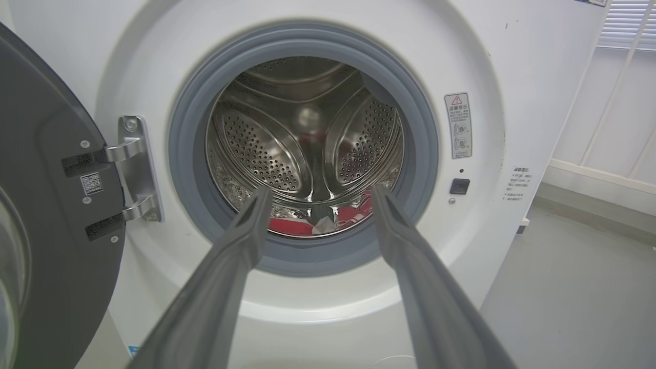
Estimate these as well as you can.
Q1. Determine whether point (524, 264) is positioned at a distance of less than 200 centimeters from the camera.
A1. yes

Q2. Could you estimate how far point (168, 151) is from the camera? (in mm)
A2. roughly 311 millimeters

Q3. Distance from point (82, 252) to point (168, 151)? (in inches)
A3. roughly 5.5 inches

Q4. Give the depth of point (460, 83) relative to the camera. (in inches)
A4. roughly 11.3 inches

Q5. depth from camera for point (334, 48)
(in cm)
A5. roughly 26.6 centimeters

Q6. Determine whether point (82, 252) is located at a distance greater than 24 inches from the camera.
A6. no

